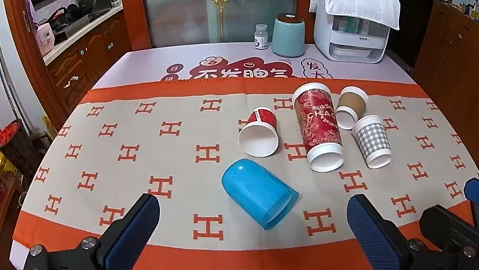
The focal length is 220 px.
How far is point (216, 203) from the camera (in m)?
0.326
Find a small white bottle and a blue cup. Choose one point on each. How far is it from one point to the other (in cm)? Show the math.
Small white bottle: pixel (261, 35), depth ≈ 68.9 cm
Blue cup: pixel (267, 198), depth ≈ 27.6 cm
Gap in the image plane ≈ 40.7 cm
Depth gap = 68.9 − 27.6 = 41.3 cm
Straight-line distance = √(gap in the image plane² + depth gap²) = √(40.7² + 41.3²) = 58.0 cm
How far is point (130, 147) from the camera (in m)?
0.405
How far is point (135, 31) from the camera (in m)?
0.718
